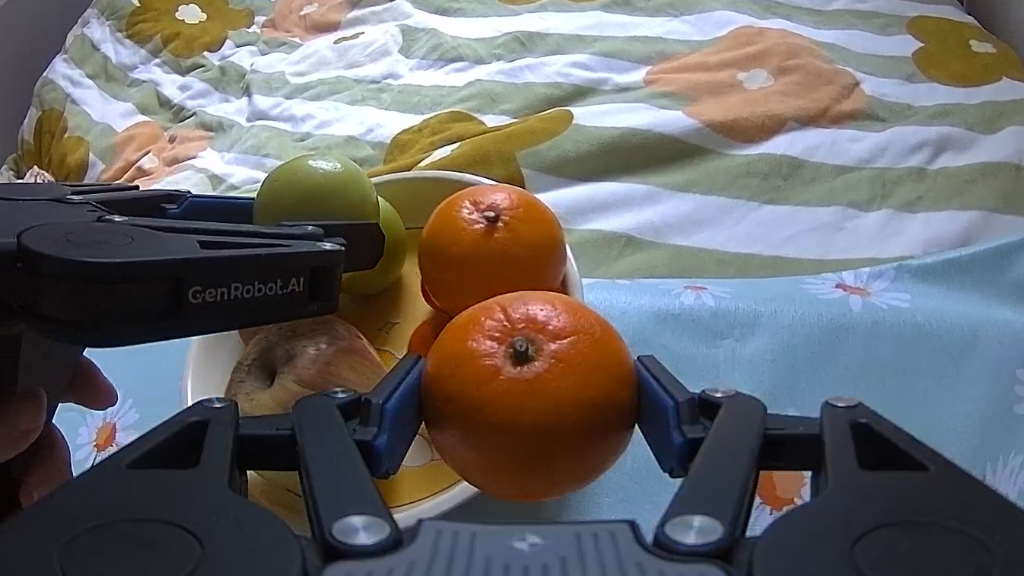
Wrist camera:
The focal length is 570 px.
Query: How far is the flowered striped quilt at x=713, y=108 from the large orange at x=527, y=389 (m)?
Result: 0.589
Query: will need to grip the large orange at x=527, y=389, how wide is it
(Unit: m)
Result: 0.048
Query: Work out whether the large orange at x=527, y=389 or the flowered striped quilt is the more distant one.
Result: flowered striped quilt
